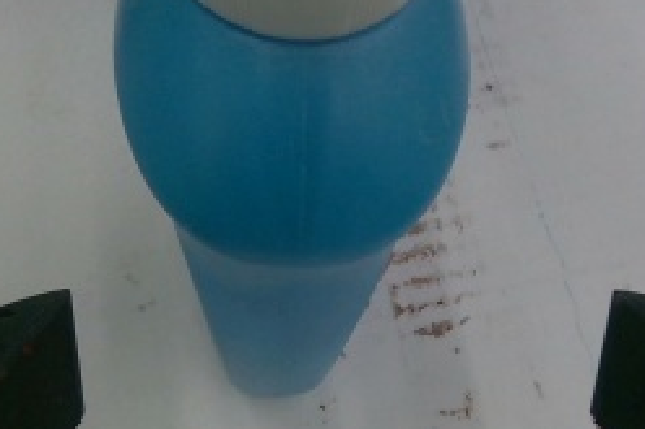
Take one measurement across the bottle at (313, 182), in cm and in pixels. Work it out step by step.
True size ≈ 4.0 cm
Endpoints: (146, 182), (440, 182)
Size in the image = 440 - 146 = 294 px
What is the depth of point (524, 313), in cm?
23.7
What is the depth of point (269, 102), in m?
0.067
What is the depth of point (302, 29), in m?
0.062
